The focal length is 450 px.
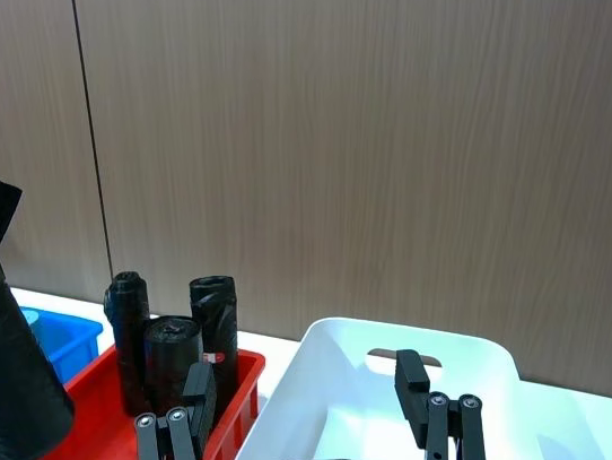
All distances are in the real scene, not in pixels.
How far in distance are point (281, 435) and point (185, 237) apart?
1.203 feet

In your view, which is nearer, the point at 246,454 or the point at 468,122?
the point at 246,454

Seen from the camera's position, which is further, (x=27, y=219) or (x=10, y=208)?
(x=27, y=219)

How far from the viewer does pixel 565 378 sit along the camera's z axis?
0.551 metres

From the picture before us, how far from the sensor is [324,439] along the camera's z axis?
0.465 m

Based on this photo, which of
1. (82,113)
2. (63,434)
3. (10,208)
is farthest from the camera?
(82,113)

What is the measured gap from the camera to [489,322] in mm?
559

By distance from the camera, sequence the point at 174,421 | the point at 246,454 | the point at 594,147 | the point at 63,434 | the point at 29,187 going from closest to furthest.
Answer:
1. the point at 174,421
2. the point at 63,434
3. the point at 246,454
4. the point at 594,147
5. the point at 29,187

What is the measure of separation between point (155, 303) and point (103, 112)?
0.305 m

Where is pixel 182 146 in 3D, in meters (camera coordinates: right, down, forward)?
(-0.173, -0.117, 0.620)

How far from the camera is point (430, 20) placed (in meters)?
0.485

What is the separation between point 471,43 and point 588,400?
1.439ft

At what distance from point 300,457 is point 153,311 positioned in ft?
1.290

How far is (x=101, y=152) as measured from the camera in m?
0.664

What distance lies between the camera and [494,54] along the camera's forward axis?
1.558ft

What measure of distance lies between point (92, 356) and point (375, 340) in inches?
13.54

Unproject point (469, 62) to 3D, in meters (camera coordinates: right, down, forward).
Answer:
(0.176, -0.180, 0.485)

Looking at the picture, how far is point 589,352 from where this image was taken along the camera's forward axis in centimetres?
53.2

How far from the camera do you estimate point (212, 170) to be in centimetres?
61.6

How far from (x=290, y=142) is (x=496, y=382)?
0.358m

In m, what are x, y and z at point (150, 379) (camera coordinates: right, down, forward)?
(-0.126, 0.121, 0.353)

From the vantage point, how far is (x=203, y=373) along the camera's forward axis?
0.494ft

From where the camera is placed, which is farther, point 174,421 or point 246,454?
point 246,454
